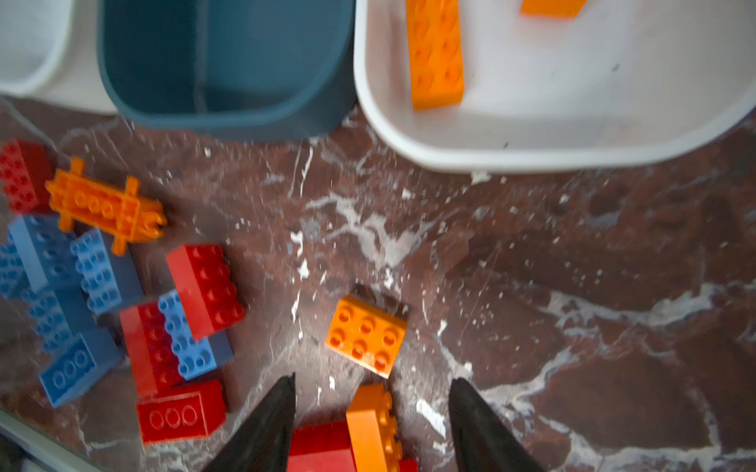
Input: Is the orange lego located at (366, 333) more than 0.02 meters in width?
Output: yes
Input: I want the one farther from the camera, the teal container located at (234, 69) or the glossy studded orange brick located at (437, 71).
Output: I think the teal container.
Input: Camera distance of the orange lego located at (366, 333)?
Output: Roughly 0.173 meters.
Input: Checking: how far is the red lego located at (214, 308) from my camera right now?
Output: Maybe 0.194 meters.
